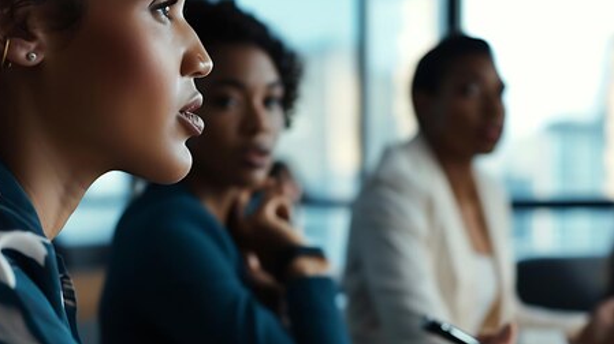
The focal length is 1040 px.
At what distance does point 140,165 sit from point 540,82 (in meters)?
0.71

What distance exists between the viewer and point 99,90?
0.52 metres

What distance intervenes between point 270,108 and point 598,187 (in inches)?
110

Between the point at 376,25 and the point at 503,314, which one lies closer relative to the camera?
the point at 503,314

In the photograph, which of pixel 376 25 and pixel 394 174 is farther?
pixel 376 25

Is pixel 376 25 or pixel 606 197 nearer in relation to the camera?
pixel 606 197

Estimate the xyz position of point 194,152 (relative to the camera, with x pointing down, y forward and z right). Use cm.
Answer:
(-2, 109, -12)

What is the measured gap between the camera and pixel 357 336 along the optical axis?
1.41 m

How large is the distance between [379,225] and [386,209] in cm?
3

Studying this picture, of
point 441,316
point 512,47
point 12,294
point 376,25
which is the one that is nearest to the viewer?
point 12,294

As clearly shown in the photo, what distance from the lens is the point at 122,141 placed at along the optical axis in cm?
53

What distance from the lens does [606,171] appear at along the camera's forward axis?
3522mm

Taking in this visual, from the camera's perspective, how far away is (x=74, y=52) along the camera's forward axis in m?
0.52

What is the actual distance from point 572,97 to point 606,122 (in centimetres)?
104

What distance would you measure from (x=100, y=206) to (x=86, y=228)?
487 millimetres

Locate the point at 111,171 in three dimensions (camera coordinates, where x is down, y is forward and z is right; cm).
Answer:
(0, 56, -10)

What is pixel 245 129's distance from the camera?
1082 mm

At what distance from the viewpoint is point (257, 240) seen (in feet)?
3.72

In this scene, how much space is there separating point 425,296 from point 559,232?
93.0 inches

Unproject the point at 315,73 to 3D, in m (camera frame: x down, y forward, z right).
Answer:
(-0.53, 5.56, 0.04)

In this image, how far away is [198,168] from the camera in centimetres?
110

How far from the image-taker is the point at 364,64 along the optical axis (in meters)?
4.99

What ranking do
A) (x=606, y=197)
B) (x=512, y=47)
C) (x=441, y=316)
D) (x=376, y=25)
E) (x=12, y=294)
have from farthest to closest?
(x=376, y=25)
(x=606, y=197)
(x=441, y=316)
(x=512, y=47)
(x=12, y=294)
